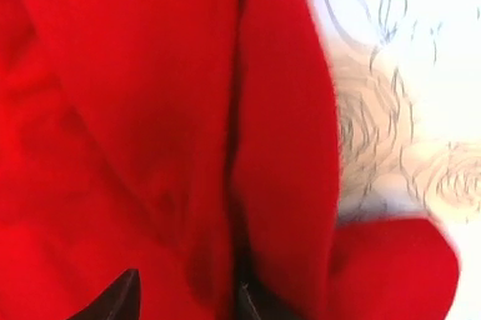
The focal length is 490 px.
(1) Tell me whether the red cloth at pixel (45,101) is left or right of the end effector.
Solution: Left.
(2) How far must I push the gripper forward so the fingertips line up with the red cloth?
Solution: 41 mm.
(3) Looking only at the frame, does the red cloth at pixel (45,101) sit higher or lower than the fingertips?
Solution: Higher.
